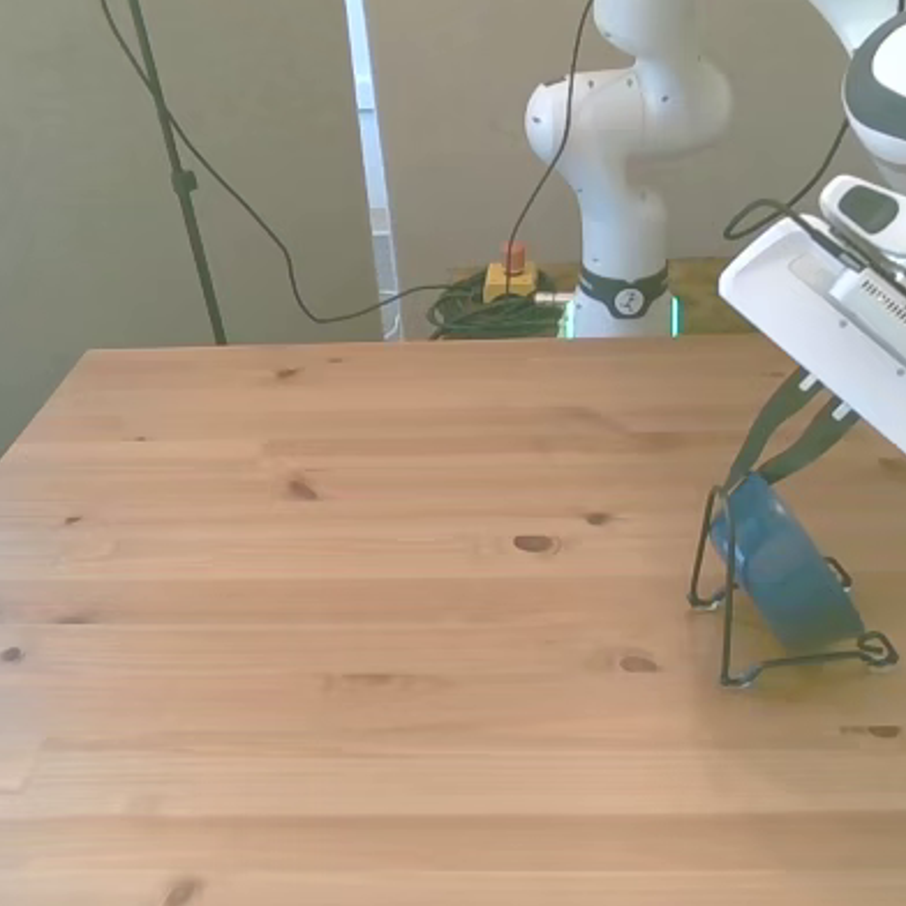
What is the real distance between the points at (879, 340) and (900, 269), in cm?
4.4
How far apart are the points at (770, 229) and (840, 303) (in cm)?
6.2
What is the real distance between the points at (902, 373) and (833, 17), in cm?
31.6
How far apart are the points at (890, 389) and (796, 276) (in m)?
0.09
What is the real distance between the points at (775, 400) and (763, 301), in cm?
6.4
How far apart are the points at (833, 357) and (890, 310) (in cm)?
4.2
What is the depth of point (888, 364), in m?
0.55
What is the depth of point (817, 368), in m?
0.56
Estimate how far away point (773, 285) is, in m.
0.56
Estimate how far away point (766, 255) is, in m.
0.56
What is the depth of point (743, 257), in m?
0.57
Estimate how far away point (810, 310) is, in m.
0.56
